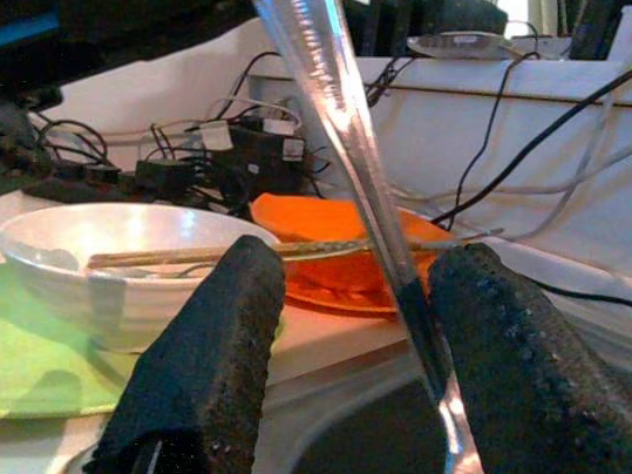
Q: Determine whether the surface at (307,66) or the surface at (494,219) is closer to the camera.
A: surface at (307,66)
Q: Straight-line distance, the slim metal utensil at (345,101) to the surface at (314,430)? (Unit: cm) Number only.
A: 19.8
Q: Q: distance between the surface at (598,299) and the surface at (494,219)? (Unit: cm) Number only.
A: 13.6
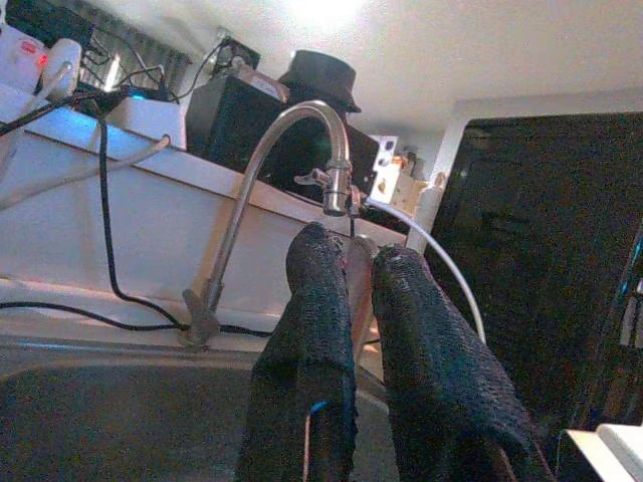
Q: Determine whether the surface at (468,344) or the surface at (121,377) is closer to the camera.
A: surface at (468,344)
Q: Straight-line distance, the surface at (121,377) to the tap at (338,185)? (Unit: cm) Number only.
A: 31.1
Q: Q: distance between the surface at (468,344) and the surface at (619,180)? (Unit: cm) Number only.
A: 56.2
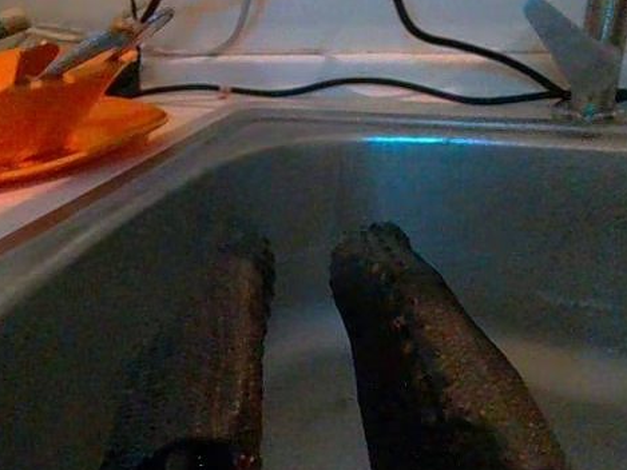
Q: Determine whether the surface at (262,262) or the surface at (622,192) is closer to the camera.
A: surface at (262,262)
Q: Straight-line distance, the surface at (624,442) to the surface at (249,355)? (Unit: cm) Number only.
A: 36.9
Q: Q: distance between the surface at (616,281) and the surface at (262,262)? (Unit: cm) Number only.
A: 34.4
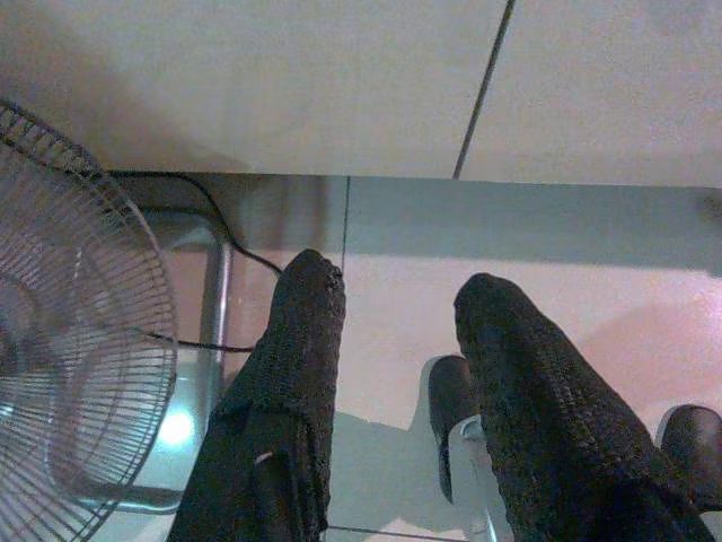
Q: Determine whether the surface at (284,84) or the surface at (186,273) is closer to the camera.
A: surface at (284,84)
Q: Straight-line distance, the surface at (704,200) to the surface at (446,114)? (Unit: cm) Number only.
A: 43.6
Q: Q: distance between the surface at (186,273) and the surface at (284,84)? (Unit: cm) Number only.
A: 38.1
